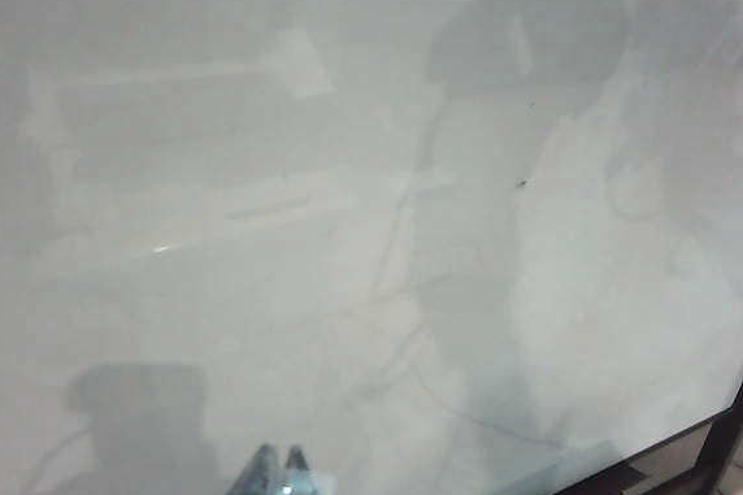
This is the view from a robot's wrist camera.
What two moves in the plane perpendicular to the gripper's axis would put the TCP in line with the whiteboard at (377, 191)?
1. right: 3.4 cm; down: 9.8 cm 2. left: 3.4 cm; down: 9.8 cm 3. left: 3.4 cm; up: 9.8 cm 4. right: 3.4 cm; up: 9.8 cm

1

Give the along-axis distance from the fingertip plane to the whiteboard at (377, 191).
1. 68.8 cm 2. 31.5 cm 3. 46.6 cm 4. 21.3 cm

2

